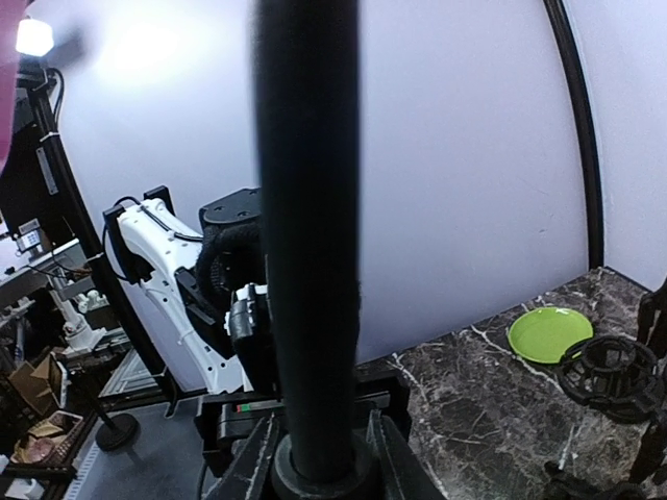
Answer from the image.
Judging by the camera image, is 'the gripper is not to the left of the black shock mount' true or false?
False
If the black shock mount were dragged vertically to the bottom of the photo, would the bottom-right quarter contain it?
Yes
